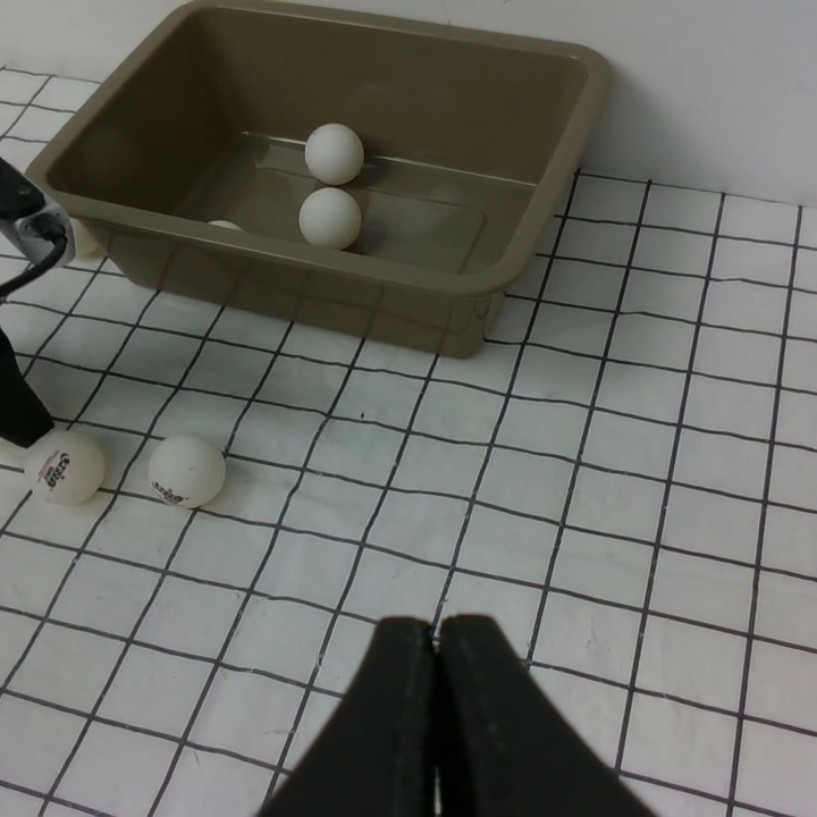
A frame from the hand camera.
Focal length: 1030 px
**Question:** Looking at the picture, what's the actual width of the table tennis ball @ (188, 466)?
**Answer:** 3.9 centimeters

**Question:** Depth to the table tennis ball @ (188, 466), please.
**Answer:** 53.1 centimeters

